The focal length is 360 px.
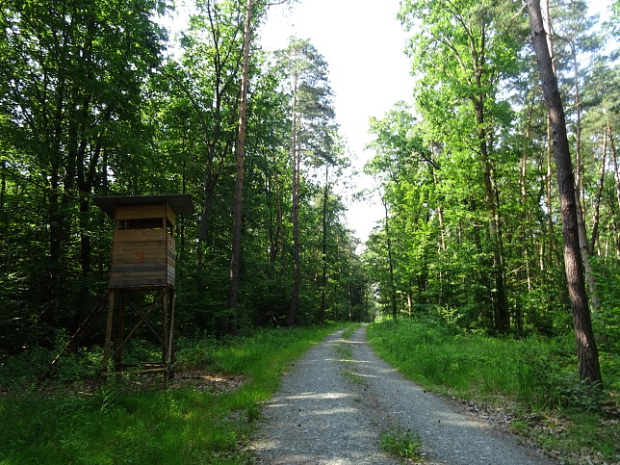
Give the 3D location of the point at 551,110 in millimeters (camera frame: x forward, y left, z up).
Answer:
(7477, -4955, 2512)

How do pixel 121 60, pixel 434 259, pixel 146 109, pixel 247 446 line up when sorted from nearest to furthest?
pixel 247 446, pixel 121 60, pixel 146 109, pixel 434 259

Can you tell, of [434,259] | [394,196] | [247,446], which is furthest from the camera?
[394,196]

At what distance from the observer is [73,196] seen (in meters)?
13.2

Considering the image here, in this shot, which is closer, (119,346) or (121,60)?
(119,346)

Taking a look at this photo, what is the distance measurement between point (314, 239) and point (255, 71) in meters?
22.5

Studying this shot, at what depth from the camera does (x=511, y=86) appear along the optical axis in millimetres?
21547

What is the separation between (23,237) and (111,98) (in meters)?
5.68

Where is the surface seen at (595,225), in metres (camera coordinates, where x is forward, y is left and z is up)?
(20.20, -15.85, 0.37)

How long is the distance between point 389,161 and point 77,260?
2106cm

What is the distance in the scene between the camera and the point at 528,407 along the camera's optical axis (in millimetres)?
6312

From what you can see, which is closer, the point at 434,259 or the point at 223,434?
the point at 223,434

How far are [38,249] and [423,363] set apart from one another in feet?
41.8

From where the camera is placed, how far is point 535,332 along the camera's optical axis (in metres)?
16.2

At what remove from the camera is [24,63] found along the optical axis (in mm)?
12523

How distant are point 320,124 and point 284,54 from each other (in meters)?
5.52

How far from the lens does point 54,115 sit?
1302 cm

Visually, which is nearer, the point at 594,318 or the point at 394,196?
the point at 594,318

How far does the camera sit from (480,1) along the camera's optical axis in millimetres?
12938

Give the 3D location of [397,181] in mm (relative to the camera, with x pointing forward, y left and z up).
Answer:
(30406, -7280, 4263)

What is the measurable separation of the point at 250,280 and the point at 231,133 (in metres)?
8.41

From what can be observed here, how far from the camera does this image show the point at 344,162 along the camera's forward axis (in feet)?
112

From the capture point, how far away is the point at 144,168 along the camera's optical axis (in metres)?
15.4
